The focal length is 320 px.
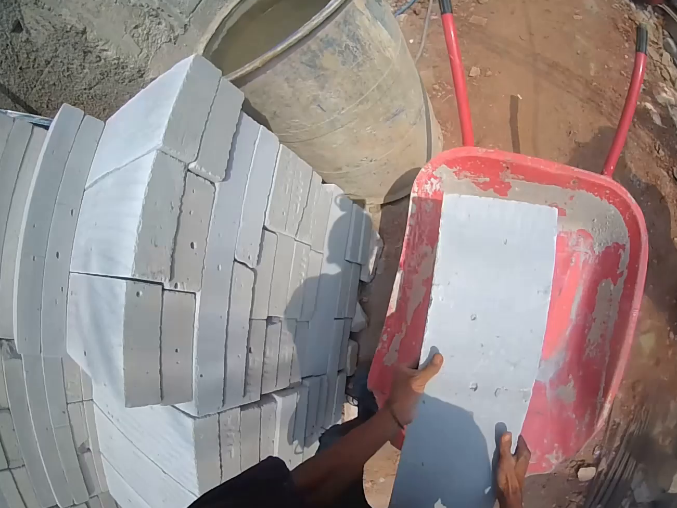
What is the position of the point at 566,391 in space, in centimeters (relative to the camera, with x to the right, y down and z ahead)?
(62.7, 38.4, 66.1)

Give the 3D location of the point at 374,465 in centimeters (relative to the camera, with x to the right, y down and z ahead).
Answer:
(13.2, 88.5, 112.5)

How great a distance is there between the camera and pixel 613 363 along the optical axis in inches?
21.02

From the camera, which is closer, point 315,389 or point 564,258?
point 564,258

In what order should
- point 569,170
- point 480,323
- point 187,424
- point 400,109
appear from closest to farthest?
1. point 480,323
2. point 187,424
3. point 569,170
4. point 400,109

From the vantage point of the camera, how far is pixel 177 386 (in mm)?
465

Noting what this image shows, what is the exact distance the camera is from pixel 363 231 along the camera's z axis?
1178 mm

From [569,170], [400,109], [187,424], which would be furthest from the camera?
[400,109]

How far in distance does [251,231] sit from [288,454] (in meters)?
0.639

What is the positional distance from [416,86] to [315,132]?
0.370 m

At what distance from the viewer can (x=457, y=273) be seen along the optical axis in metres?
0.471

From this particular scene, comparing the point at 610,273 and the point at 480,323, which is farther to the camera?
the point at 610,273

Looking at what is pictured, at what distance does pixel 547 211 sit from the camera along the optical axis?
0.427m

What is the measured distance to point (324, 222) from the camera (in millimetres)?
942

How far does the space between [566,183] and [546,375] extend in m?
0.539

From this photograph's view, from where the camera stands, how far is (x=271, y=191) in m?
0.689

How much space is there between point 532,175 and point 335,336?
790mm

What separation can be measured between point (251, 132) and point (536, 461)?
1.063 m

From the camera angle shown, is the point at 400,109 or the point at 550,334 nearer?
the point at 550,334

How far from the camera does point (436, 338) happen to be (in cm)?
47.2

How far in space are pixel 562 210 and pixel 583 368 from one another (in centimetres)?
44.1

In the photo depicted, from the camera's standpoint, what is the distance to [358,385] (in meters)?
1.207

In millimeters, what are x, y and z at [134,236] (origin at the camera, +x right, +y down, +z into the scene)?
(-299, -28, 397)
